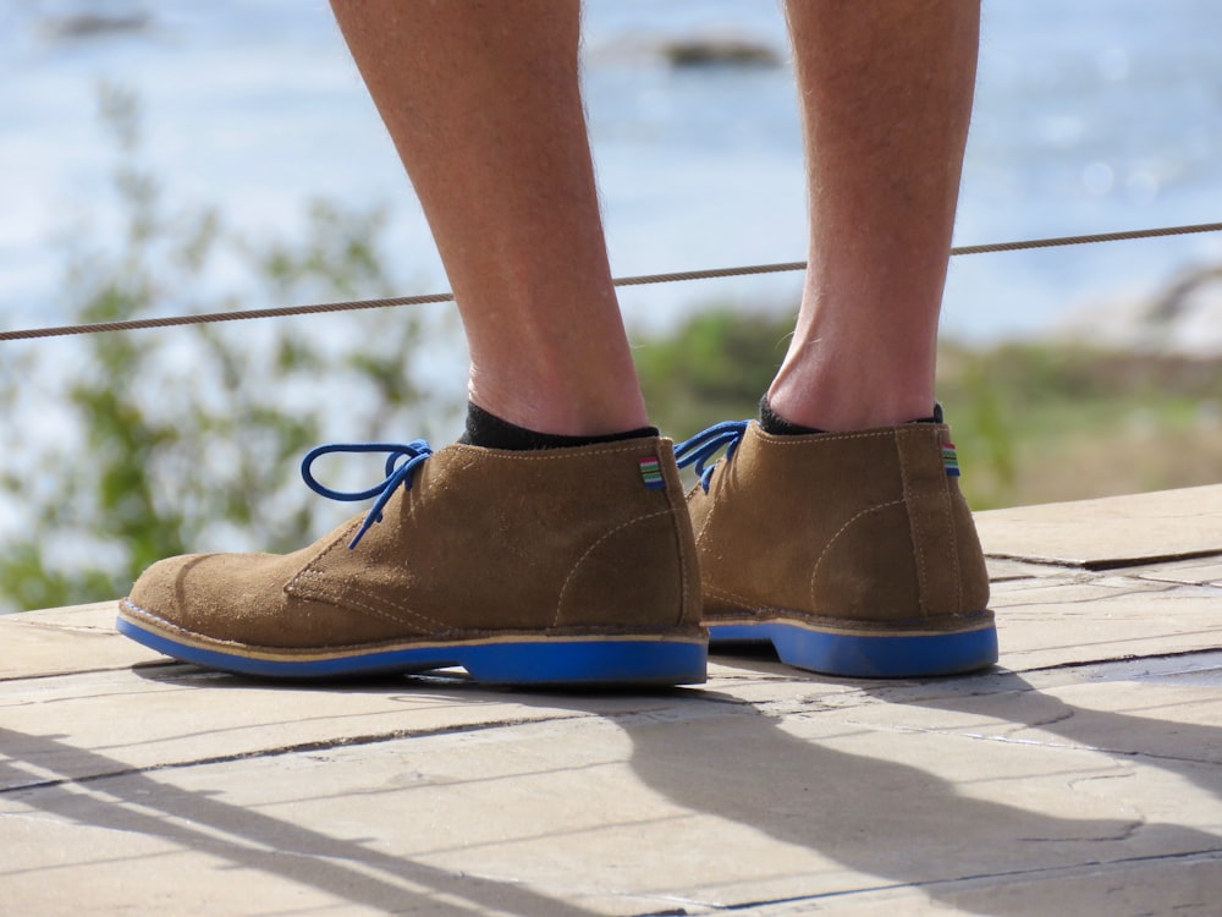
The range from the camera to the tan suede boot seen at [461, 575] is 128.9 centimetres.
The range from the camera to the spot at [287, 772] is 112.5 centimetres.
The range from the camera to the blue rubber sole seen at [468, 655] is 129.5 centimetres.
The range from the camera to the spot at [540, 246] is 124.6 centimetres.
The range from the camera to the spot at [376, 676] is 133.4 centimetres.
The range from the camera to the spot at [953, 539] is 132.3 centimetres.
